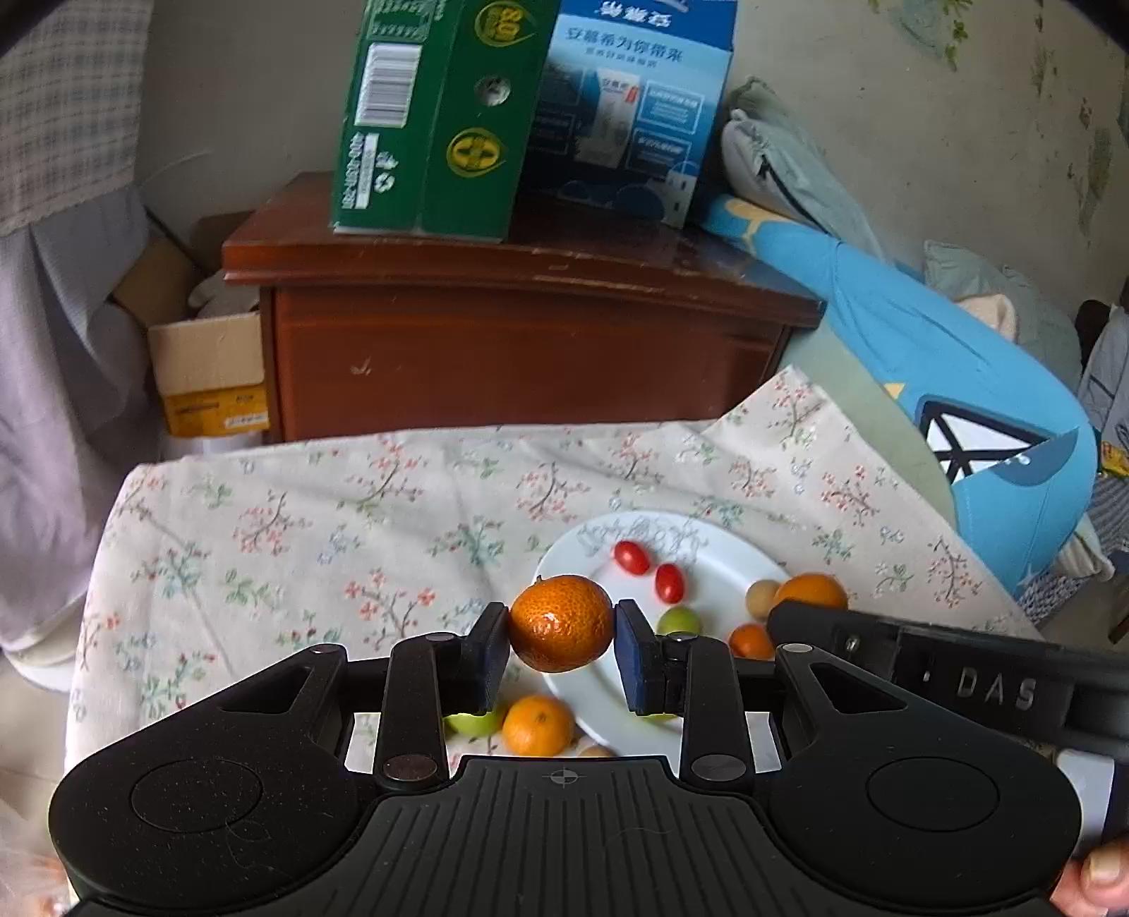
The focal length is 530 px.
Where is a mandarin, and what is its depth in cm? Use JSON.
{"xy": [562, 621], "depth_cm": 14.0}
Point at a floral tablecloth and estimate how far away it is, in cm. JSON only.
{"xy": [297, 537], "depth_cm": 31.4}
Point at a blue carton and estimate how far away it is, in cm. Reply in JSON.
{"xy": [629, 106], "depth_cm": 46.6}
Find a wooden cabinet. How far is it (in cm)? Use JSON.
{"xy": [521, 338], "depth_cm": 38.1}
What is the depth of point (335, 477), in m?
0.36
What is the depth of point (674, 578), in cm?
33.0
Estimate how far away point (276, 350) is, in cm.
32.7
